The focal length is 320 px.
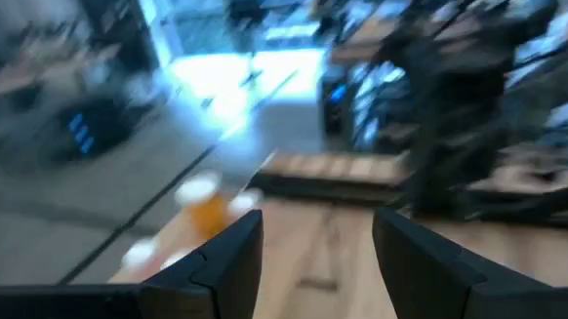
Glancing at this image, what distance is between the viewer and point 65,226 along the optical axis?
2.12 metres

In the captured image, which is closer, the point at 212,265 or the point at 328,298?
the point at 212,265

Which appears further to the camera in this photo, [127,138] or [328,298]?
[127,138]

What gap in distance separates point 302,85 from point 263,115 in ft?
2.54

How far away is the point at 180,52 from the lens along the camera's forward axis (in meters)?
4.49

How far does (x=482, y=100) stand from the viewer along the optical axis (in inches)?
13.09

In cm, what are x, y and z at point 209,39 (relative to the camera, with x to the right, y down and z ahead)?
(-101.8, -163.2, 434.6)

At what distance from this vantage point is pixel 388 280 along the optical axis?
91mm

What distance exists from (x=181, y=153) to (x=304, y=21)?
2238mm

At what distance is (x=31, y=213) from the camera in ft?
7.65

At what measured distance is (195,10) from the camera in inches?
166.71

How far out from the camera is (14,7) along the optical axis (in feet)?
10.06

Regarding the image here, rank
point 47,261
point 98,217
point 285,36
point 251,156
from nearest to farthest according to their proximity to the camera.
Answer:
point 47,261
point 98,217
point 251,156
point 285,36

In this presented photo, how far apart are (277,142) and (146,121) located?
191.4 cm

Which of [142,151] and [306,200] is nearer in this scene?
[306,200]

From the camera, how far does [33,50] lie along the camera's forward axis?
10.264 ft

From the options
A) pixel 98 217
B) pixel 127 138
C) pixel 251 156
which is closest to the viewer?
pixel 98 217

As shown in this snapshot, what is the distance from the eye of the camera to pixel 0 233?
7.077 feet

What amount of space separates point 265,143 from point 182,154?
0.77 metres

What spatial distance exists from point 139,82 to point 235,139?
194.9cm

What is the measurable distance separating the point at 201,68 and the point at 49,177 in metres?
2.35

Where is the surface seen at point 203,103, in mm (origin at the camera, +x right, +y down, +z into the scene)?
(-984, -677, 3888)

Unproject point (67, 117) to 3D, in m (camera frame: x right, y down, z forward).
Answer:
(-2.112, -0.408, 3.095)
